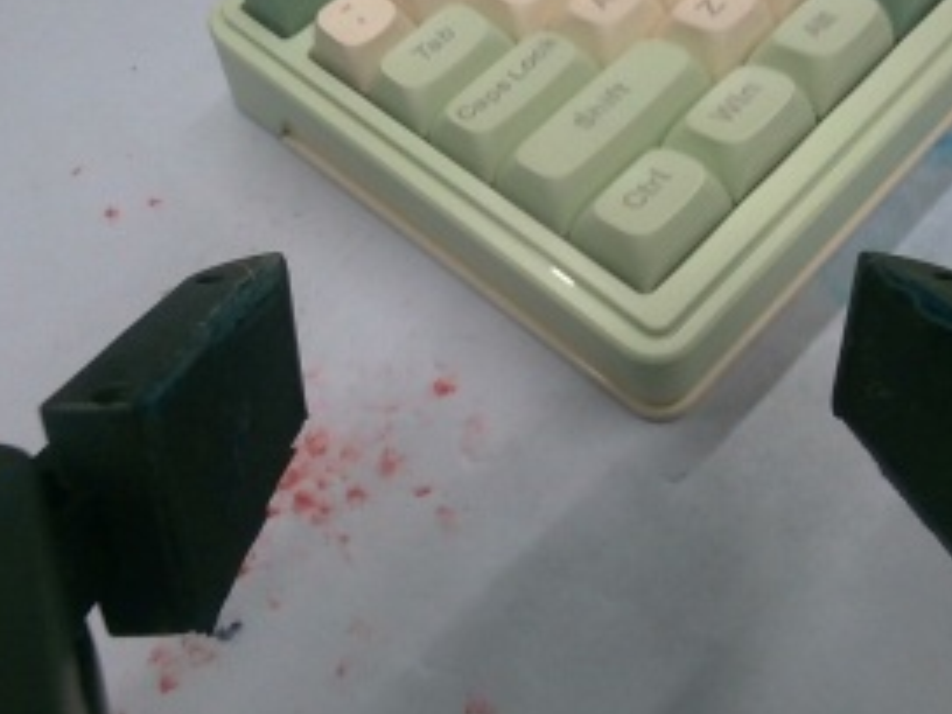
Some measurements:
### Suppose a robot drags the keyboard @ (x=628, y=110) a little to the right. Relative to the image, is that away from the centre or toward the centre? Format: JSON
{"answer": "away from the centre"}

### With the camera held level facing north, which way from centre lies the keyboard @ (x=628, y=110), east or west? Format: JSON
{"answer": "east"}

